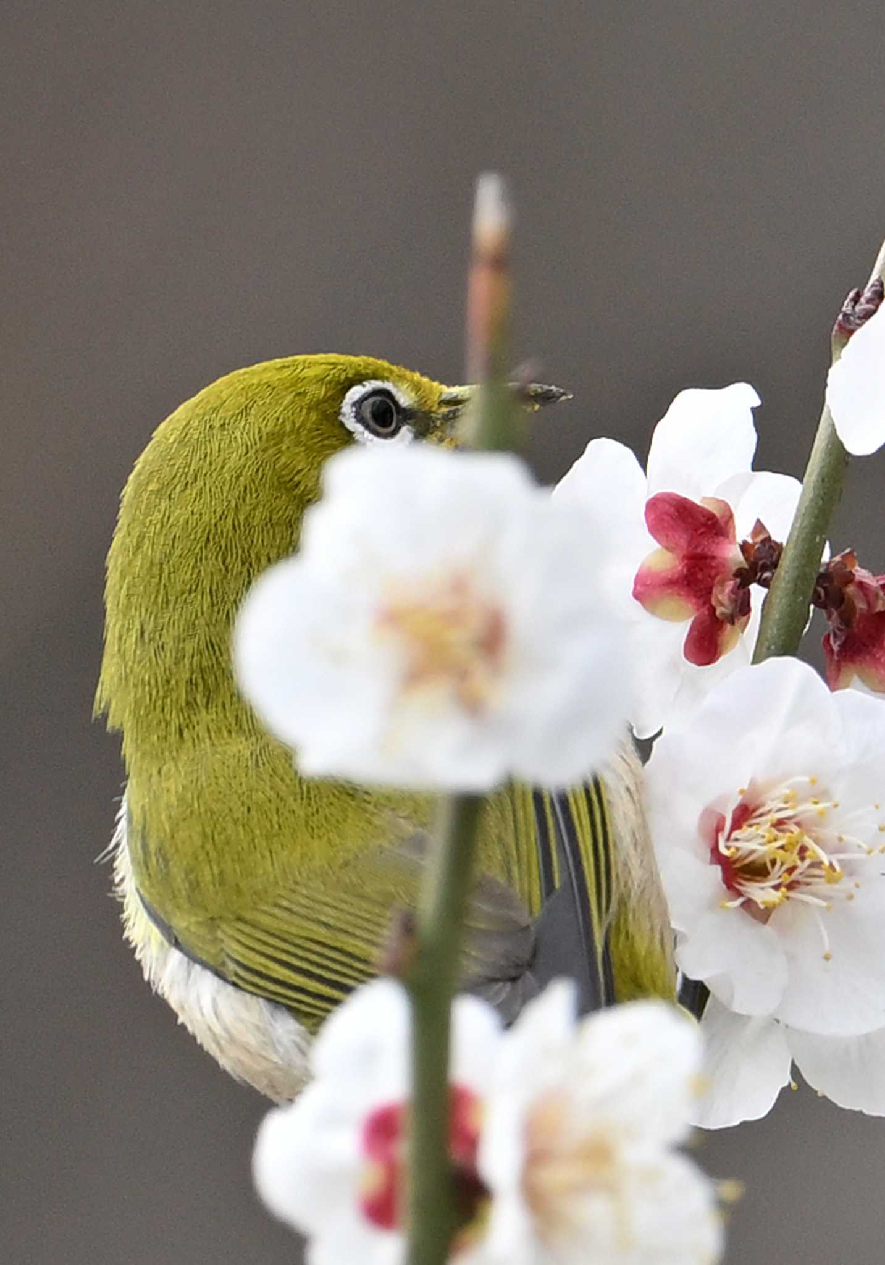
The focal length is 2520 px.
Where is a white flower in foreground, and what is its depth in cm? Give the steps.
Pixel: (436, 630)
Endpoints: (258, 585), (622, 676)
Apparent span = sqrt((622 - 258)^2 + (676 - 585)^2) = 375 px
True span: about 2.4 cm
Depth = focal length * true span / apparent span = 2520 * 2.4 / 375 = 16.1 cm
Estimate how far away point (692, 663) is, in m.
0.242
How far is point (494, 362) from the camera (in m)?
0.158
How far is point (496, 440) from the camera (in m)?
0.159
